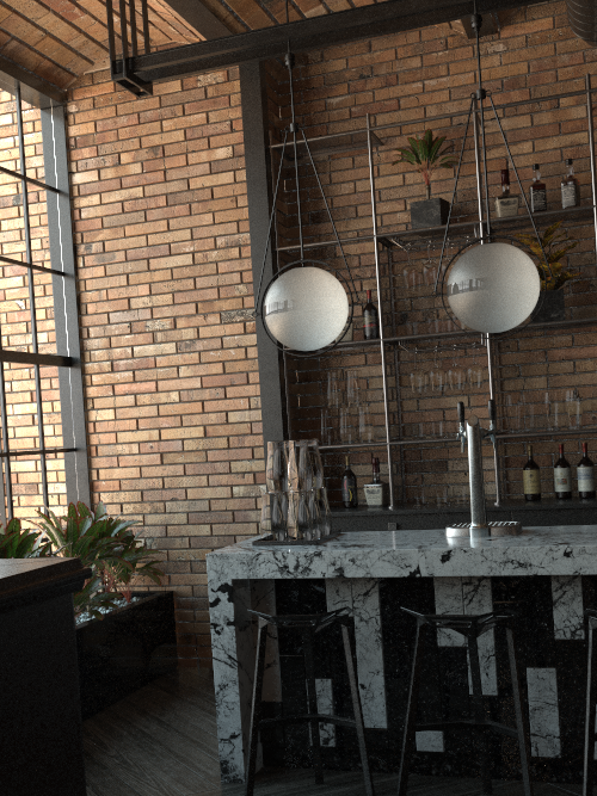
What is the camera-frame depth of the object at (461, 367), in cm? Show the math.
Opposite edges: (460, 349), (460, 391)
Real size parallel to the image plane ≈ 23.5 cm
Apparent size = 391 - 349 = 42 px
Focal length ≈ 1060 px
Depth = focal length × real size / apparent size = 1060 × 23.5 / 42 = 593.1 cm
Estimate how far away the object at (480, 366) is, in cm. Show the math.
Opposite edges: (479, 347), (480, 388)
Real size parallel to the image plane ≈ 22.6 cm
Apparent size = √((480 - 479)² + (388 - 347)²) = 41 px
Depth = focal length × real size / apparent size = 1060 × 22.6 / 41 = 584.3 cm
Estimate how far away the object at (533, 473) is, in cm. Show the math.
Opposite edges: (529, 445), (532, 501)
Real size parallel to the image plane ≈ 30.1 cm
Apparent size = √((532 - 529)² + (501 - 445)²) = 56 px
Depth = focal length × real size / apparent size = 1060 × 30.1 / 56 = 569.8 cm
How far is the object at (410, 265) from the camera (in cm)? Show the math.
Opposite edges: (409, 247), (409, 289)
Real size parallel to the image plane ≈ 23.6 cm
Apparent size = 289 - 247 = 42 px
Depth = focal length × real size / apparent size = 1060 × 23.6 / 42 = 595.6 cm
